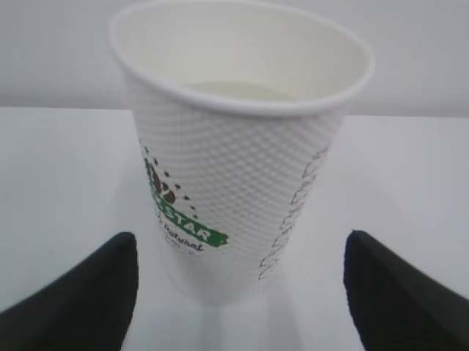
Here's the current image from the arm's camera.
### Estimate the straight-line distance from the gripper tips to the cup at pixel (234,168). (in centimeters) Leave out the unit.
3.7

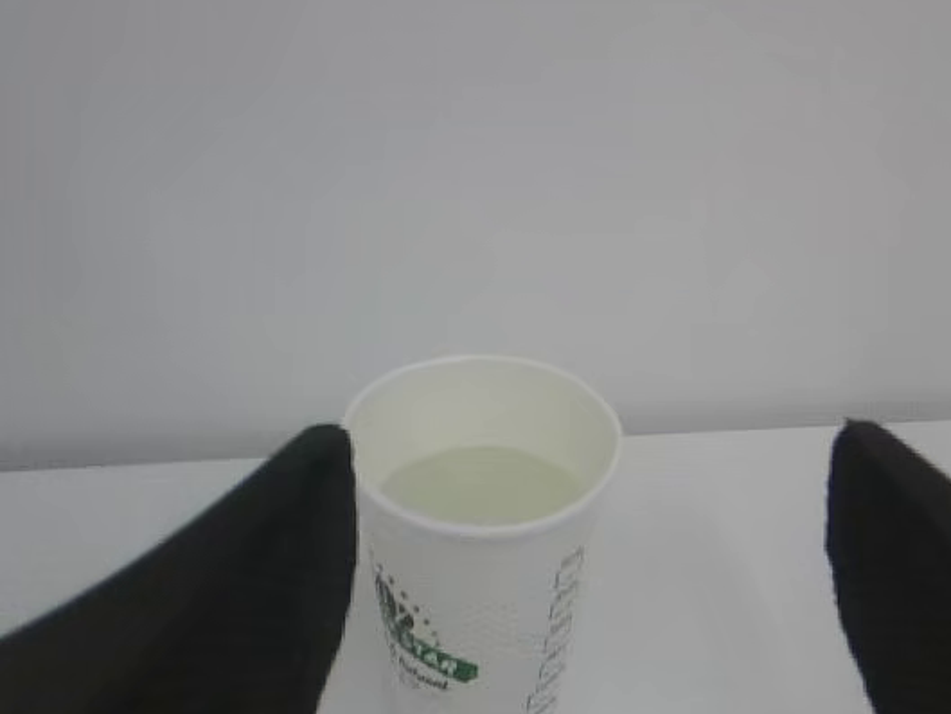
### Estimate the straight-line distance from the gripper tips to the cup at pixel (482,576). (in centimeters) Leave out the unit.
13.0

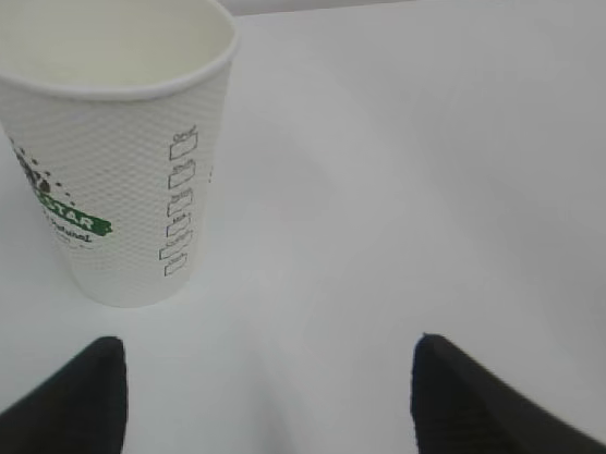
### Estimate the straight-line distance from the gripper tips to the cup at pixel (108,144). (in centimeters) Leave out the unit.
8.8

